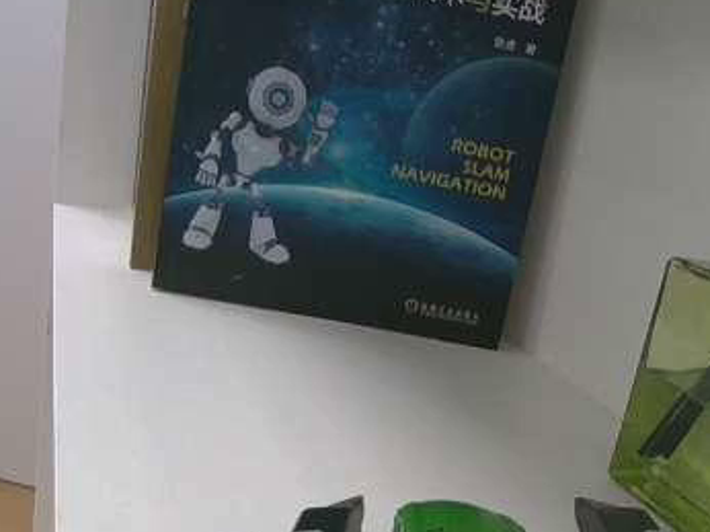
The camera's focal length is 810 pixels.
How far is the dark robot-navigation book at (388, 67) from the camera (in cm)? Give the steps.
Actual span ≈ 20.8 cm
Edges: (155, 27), (557, 97)
Apparent span = √((557 - 155)² + (97 - 27)²) = 408 px
Distance from the camera = focal length × actual span / apparent span = 810 × 20.8 / 408 = 41.3 cm
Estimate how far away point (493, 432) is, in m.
0.327
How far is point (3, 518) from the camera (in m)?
2.136
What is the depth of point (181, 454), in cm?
25.9
